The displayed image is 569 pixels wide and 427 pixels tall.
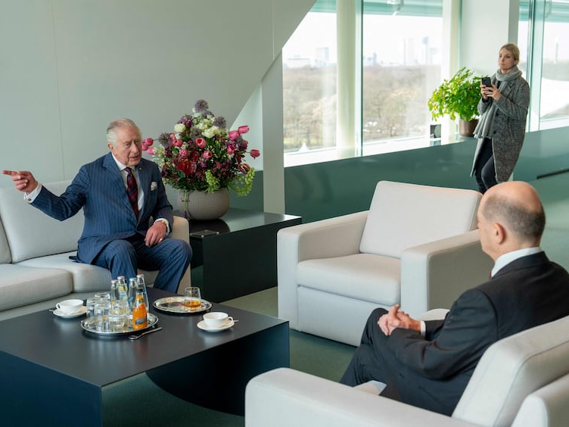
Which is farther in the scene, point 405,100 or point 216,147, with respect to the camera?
point 405,100

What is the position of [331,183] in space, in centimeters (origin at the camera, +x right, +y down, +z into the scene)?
(45, -29, 731)

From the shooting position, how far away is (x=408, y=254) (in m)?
3.82

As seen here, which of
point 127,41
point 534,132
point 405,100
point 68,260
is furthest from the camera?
point 534,132

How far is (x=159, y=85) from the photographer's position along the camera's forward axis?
5720 mm

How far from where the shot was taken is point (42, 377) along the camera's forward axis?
284cm

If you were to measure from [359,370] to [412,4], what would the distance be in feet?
22.2

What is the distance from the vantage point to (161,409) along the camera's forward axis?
3434mm

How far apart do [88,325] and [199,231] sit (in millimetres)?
1904

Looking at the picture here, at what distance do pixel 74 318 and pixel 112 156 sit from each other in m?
1.34

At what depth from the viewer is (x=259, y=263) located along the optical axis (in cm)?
532

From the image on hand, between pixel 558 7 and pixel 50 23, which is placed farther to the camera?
pixel 558 7

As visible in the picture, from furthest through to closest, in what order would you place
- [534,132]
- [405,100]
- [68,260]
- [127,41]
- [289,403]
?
[534,132]
[405,100]
[127,41]
[68,260]
[289,403]

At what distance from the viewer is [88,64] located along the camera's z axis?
5.28 metres

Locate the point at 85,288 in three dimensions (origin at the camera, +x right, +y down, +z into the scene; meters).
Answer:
(-1.11, 0.42, 4.27)

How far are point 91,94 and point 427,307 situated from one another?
2.88 metres

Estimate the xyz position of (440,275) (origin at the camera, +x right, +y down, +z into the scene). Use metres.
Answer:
(0.78, 0.31, 3.82)

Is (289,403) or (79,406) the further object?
(79,406)

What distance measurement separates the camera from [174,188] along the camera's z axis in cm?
545

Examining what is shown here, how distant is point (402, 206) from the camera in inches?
179

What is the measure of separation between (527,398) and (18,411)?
79.4 inches

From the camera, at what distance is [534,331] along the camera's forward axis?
2.01 m

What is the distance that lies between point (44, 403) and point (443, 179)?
659 centimetres
